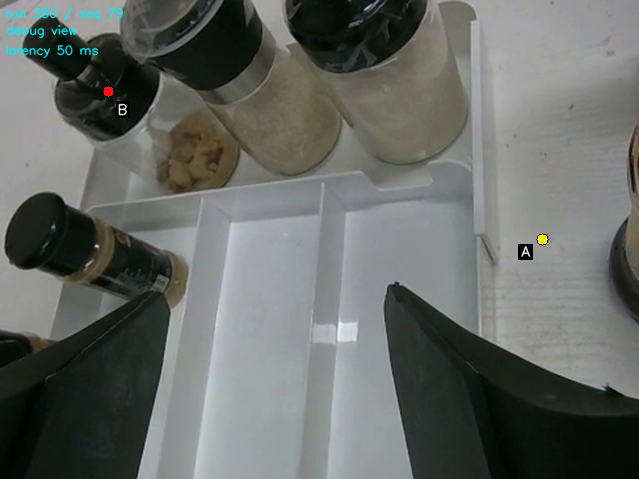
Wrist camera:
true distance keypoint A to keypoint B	23.2 cm
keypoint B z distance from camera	26.2 cm
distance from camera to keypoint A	25.6 cm
